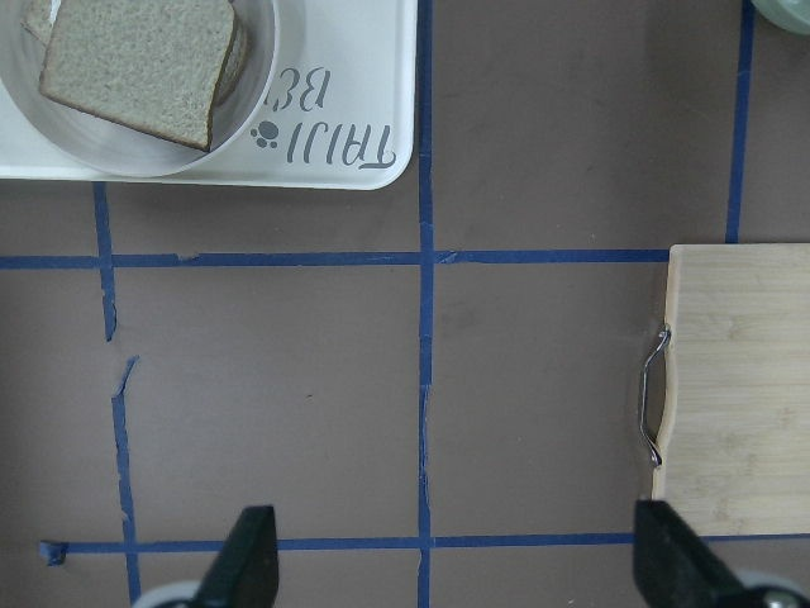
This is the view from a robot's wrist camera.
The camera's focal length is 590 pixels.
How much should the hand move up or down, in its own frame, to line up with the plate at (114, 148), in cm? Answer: 14.1 centimetres up
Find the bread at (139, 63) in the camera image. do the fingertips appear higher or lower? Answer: lower
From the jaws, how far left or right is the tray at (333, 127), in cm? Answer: 6.7 centimetres to the left
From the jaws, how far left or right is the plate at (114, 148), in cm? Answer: 22.8 centimetres to the left
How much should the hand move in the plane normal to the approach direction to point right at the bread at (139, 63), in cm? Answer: 18.6 centimetres to the left and 18.7 centimetres up
